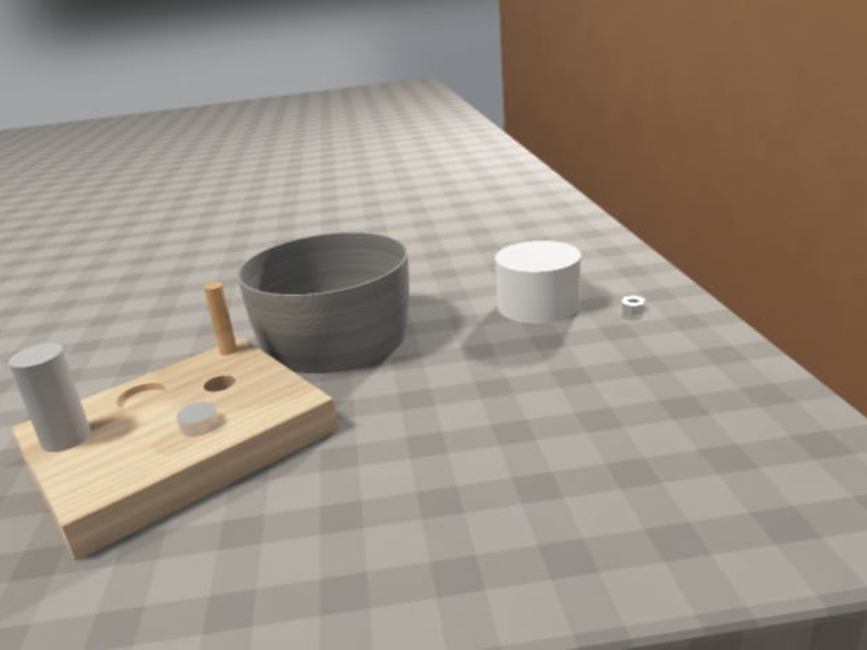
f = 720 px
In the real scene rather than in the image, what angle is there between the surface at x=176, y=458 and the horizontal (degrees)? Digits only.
0

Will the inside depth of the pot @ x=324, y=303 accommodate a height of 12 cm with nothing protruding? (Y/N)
N.

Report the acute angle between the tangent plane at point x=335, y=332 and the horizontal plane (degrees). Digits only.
84

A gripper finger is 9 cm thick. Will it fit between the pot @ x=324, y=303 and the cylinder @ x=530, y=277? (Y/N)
N.

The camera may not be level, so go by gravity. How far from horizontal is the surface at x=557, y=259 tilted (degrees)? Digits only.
0

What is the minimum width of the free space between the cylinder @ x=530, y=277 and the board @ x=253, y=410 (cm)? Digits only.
16

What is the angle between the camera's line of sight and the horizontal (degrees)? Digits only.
26

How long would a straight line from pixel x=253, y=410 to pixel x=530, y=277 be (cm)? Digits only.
20

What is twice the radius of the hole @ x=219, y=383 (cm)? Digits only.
2

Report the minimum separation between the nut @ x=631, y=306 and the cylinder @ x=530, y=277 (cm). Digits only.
3

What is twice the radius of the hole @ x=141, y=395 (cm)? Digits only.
3

